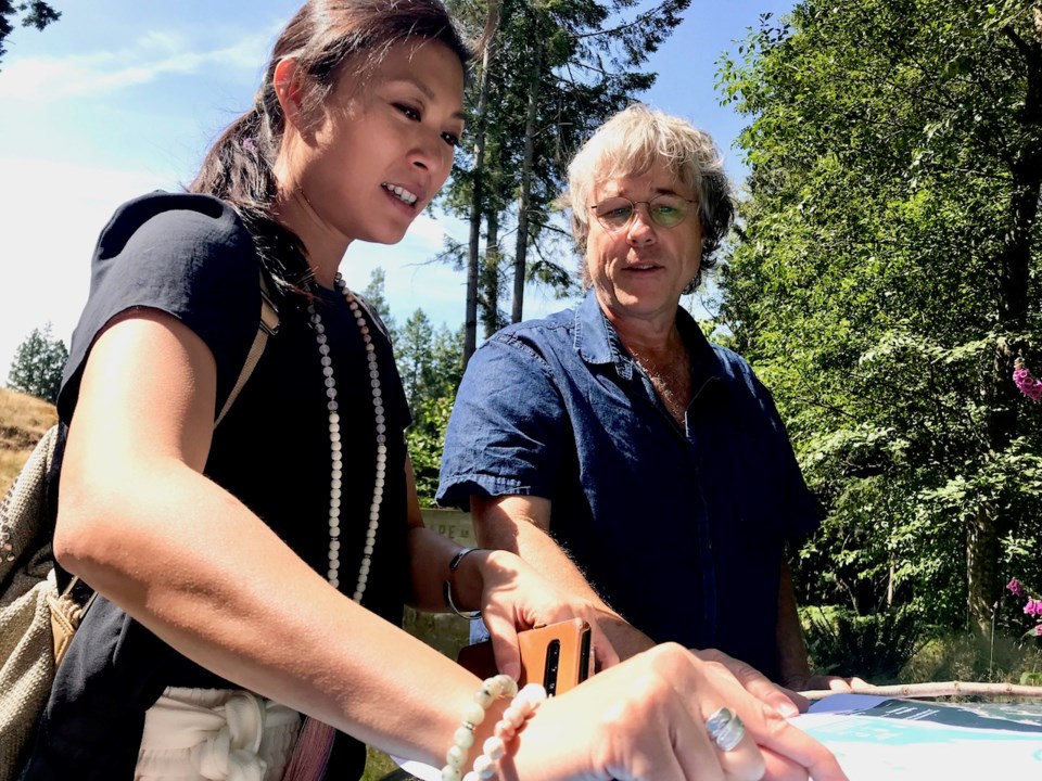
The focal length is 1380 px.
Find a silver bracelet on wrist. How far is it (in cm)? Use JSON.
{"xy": [449, 587], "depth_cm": 133.2}
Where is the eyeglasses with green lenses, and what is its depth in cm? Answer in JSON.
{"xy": [656, 210], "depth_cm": 196.4}
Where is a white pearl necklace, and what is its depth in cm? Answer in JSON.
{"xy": [337, 443], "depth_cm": 123.7}
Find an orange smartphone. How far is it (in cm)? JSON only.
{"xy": [542, 656], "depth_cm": 112.3}
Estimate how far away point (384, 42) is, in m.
1.30
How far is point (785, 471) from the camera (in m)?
1.92
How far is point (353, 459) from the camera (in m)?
1.27
